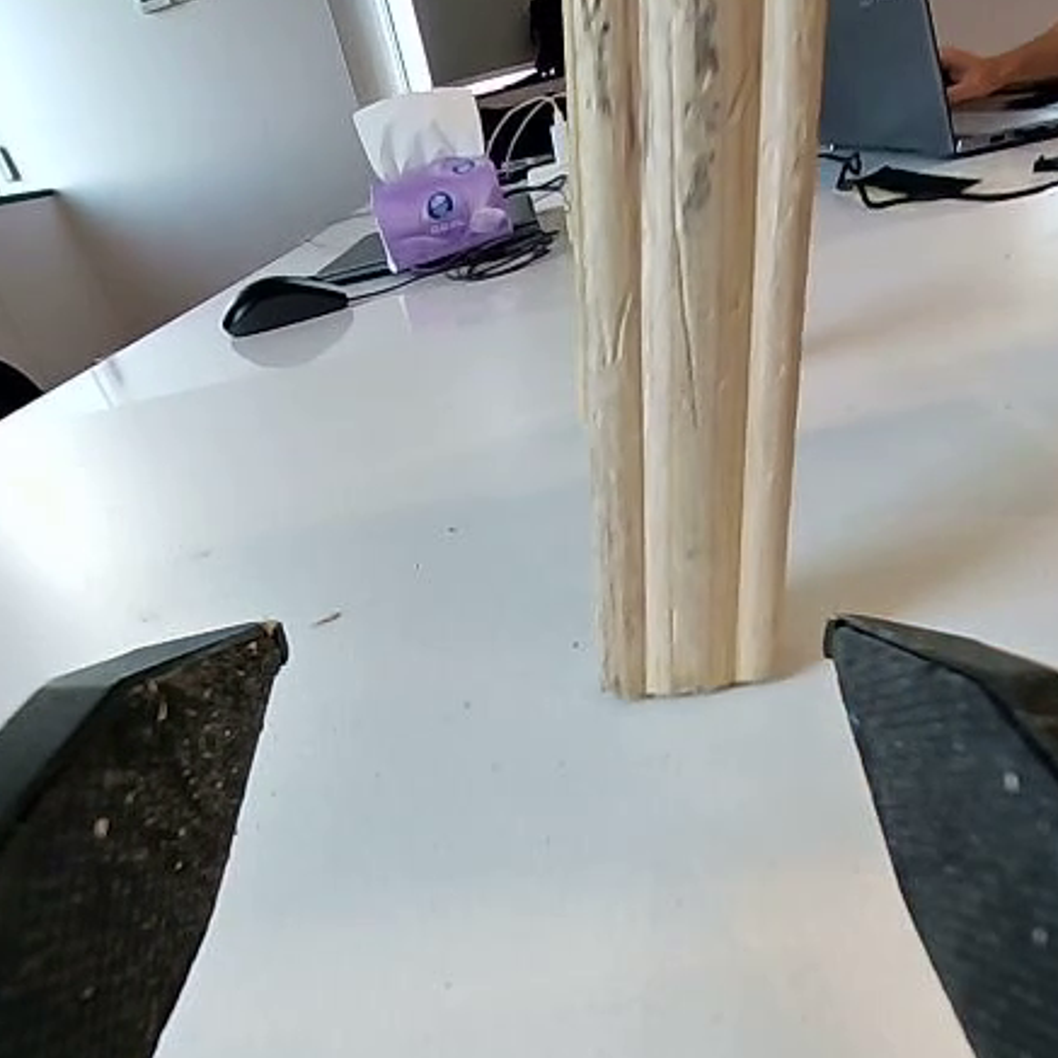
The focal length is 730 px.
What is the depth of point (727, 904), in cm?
12.1
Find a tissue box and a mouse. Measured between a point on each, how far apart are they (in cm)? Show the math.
Tissue box: at (437, 182), depth ≈ 66.1 cm
Mouse: at (286, 301), depth ≈ 65.3 cm
Offset across the image ≈ 17.2 cm
Depth offset = 66.1 − 65.3 = 0.8 cm
Straight-line distance = √(offset across the image² + depth offset²) = √(17.2² + 0.8²) = 17.2 cm
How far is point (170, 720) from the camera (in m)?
0.074
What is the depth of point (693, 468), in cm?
14.6
